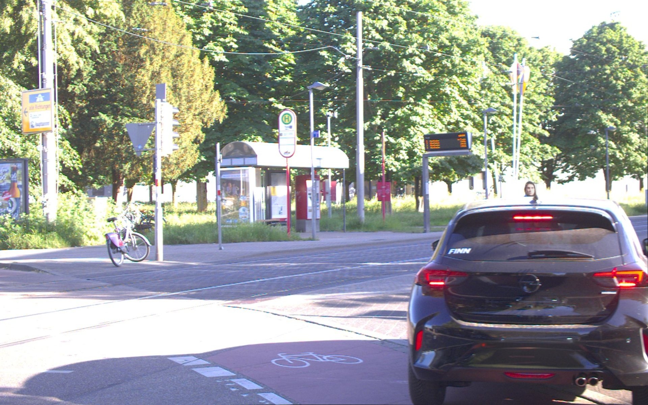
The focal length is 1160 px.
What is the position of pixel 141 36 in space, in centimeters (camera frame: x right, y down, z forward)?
(-644, -576, 4141)

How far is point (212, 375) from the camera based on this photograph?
9.67 metres

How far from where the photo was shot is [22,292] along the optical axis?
17927 millimetres

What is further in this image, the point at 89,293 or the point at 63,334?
the point at 89,293

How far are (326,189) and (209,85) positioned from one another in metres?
5.56

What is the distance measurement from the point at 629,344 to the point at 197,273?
15145mm

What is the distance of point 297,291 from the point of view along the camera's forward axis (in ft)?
57.1

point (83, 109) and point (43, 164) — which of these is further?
point (83, 109)

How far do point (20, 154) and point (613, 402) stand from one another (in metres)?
33.5

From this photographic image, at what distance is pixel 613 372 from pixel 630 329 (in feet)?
0.94

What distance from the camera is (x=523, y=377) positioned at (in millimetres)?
7059

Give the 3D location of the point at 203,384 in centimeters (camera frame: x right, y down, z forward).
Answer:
(-94, 148, 924)

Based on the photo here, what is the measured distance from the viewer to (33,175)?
111 feet

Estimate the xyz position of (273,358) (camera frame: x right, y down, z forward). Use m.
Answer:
(-0.45, 1.47, 10.69)

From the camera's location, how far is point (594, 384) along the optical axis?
7.04 m

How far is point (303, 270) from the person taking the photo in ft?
71.8

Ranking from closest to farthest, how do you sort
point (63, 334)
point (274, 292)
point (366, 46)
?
point (63, 334) → point (274, 292) → point (366, 46)

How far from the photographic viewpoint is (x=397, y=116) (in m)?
53.5

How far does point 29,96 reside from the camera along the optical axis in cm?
3845

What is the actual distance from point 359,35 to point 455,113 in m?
8.89

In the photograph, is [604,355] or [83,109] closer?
[604,355]

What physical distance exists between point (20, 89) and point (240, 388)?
3120 cm

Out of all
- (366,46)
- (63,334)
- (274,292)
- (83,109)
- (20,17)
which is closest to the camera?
(63,334)
